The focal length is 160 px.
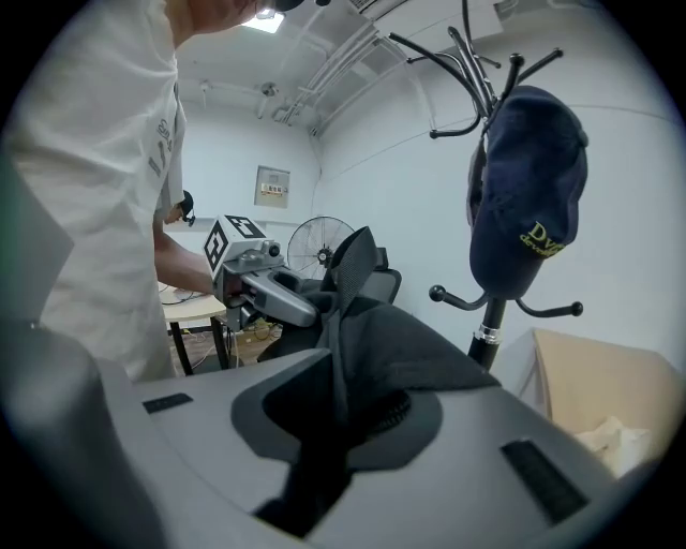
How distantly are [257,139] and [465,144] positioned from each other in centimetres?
243.2

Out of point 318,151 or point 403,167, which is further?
point 318,151

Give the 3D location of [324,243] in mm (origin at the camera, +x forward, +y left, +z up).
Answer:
(1674, 208, 282)

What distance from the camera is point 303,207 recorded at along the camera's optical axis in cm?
230.4

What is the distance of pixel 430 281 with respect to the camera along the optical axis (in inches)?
45.68

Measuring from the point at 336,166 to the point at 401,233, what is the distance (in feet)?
4.63

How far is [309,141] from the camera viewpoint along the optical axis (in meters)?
2.17

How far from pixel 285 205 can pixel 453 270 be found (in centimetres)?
217.1

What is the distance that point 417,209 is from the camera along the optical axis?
3.949ft

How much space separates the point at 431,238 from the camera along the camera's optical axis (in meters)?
1.14

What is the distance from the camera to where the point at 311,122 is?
199.1 cm

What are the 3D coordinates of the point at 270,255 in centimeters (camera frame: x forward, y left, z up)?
(20.4, 9.8, 2.0)

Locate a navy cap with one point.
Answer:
[527, 203]

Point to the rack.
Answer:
(493, 312)

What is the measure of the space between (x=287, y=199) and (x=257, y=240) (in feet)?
7.54

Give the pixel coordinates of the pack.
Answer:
(371, 342)

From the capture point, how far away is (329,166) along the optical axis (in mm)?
2109

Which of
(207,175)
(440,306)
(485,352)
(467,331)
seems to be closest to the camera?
(485,352)

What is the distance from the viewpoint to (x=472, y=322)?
91.2 centimetres
